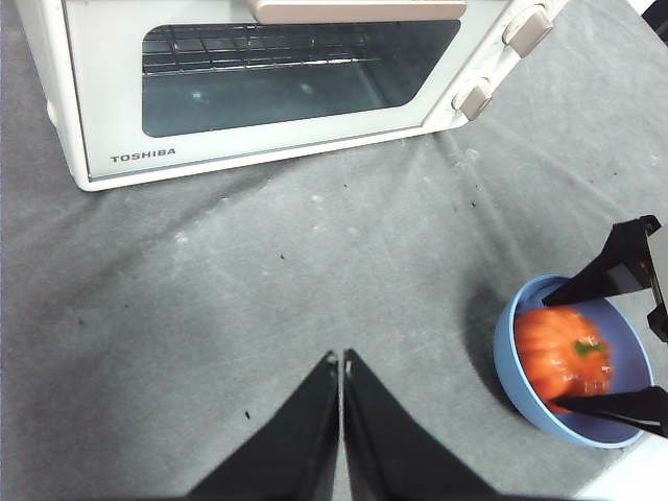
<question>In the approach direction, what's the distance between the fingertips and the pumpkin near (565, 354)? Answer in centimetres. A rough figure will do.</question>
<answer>21 centimetres more.</answer>
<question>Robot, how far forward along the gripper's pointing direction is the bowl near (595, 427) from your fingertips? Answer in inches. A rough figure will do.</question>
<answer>I'd say 8 inches.</answer>
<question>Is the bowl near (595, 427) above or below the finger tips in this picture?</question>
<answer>The bowl near (595, 427) appears below the finger tips in the picture.</answer>
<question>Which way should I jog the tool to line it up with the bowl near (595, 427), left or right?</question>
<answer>Right, no doubt.</answer>
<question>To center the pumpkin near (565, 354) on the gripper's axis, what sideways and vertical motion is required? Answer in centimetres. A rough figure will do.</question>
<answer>It's 17 centimetres to the right and 13 centimetres down in the gripper's frame.</answer>
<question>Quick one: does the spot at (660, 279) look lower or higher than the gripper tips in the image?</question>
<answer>The spot at (660, 279) is higher in the image.</answer>
